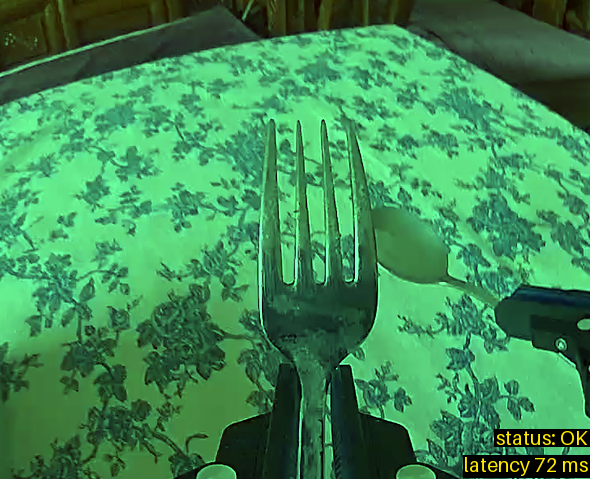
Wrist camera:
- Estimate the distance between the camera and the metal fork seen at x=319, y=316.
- 0.133 m, roughly.
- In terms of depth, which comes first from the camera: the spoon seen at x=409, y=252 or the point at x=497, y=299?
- The nearer one is the spoon seen at x=409, y=252.
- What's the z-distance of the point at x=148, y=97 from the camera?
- That's 0.518 m.
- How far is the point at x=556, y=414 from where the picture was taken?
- Estimated at 0.218 m.
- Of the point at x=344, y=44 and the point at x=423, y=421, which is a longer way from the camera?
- It would be the point at x=344, y=44.
